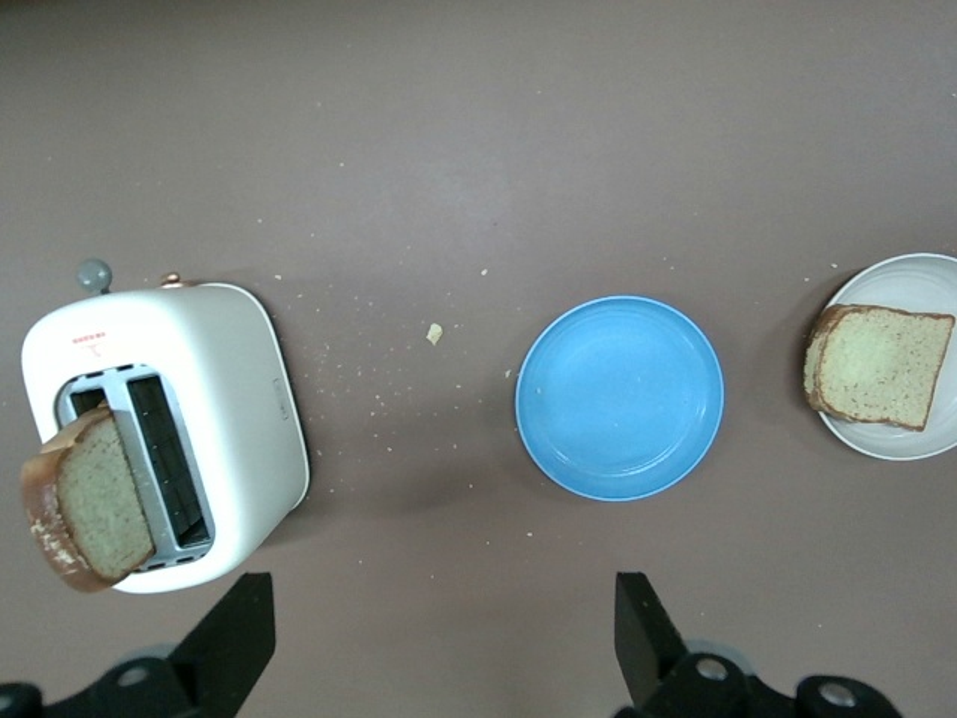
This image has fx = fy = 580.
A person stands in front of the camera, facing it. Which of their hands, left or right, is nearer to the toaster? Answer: right
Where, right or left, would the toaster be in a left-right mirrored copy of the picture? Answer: right
